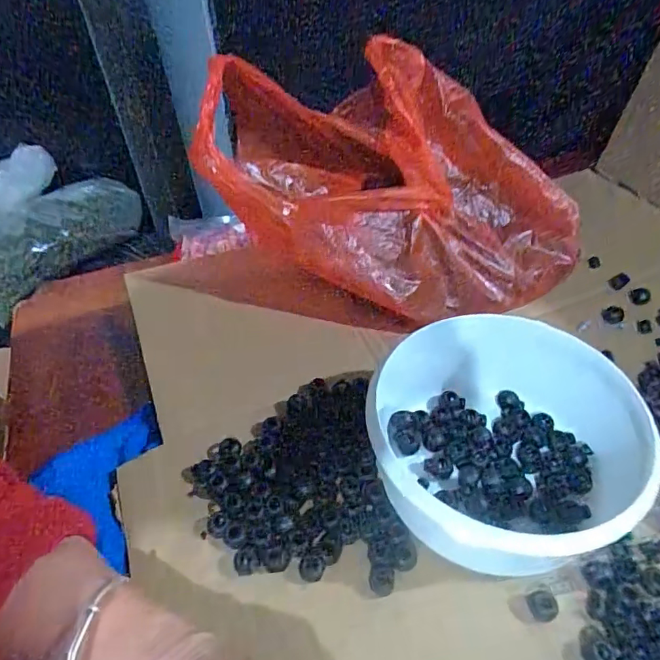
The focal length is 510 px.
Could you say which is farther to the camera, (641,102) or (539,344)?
(641,102)

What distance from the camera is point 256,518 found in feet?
1.076

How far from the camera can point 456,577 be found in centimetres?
30.7

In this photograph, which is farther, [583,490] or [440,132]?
[440,132]

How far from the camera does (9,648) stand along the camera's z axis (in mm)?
269

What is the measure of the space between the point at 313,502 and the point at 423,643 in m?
0.101

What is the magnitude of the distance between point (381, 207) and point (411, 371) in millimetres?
143

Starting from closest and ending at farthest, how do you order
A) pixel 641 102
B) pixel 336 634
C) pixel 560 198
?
pixel 336 634 → pixel 560 198 → pixel 641 102

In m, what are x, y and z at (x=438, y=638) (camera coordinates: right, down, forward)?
(0.061, 0.173, 0.287)

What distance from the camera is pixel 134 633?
264mm

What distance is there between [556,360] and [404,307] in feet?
0.439

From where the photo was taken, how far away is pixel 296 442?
1.196 feet

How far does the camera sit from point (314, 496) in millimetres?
337

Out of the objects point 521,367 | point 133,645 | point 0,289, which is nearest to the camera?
point 133,645

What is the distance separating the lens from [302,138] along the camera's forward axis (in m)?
0.491

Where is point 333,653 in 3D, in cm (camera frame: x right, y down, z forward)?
(0.2, 17.9, 28.3)

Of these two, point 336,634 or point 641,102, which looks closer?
point 336,634

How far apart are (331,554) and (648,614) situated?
0.180 metres

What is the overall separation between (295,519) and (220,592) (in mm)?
60

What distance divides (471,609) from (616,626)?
78mm

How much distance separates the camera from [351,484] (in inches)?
13.51

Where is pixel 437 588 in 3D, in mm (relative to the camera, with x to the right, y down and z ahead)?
(63, 153, 303)

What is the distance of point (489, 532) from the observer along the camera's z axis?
0.254 m
